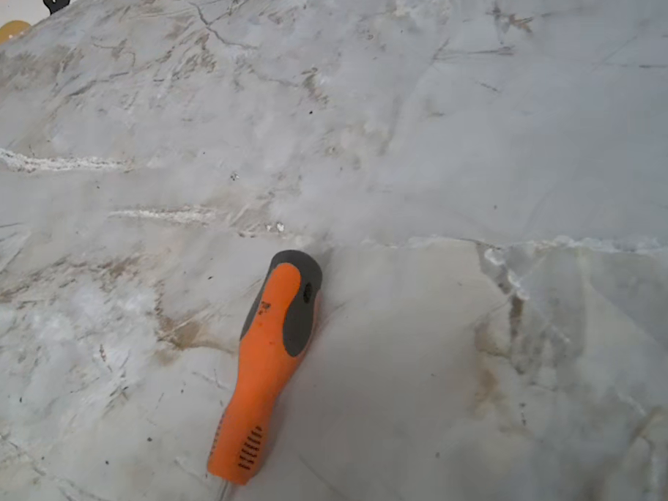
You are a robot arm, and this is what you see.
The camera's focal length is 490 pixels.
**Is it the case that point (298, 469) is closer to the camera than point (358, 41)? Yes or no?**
yes

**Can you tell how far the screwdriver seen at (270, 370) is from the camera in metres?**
0.172

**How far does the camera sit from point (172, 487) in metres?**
0.175

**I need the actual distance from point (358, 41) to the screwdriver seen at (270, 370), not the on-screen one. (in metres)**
0.203

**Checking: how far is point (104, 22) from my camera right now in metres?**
0.401

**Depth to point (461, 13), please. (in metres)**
0.290

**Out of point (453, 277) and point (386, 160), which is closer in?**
point (453, 277)

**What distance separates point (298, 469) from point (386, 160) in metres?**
0.139

